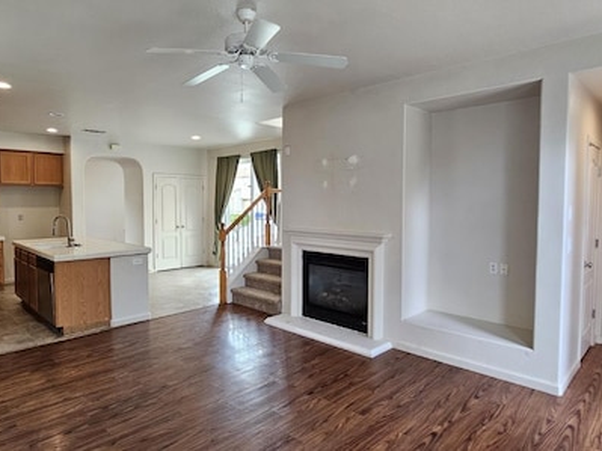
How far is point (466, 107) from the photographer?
437cm

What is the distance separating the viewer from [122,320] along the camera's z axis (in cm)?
489

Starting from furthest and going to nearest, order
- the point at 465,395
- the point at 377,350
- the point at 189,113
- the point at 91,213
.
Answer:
the point at 91,213
the point at 189,113
the point at 377,350
the point at 465,395

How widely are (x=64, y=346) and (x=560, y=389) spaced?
14.2 ft

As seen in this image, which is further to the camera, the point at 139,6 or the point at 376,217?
the point at 376,217

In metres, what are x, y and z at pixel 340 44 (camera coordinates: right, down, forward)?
(0.27, -1.30, 3.21)

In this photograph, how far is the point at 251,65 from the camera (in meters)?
2.66

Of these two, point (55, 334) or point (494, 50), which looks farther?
point (55, 334)

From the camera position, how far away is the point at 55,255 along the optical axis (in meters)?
4.29

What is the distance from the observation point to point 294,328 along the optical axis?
4789 millimetres

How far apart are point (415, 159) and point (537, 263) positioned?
4.66ft

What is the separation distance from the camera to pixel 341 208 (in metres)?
4.74

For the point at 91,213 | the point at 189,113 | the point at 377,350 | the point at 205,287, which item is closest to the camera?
the point at 377,350

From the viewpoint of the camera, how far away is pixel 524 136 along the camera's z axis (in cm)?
409

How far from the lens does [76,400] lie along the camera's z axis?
3049 millimetres

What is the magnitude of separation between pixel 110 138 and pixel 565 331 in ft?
22.5

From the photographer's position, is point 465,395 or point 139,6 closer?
point 139,6

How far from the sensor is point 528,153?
4.07 meters

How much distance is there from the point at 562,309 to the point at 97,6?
384 cm

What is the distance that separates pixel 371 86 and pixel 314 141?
0.87 m

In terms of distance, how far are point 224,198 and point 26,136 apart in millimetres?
3725

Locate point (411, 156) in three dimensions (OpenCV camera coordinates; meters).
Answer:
(1.03, -0.66, 4.33)

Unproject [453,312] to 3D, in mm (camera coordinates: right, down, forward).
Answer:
(1500, 876, 4580)
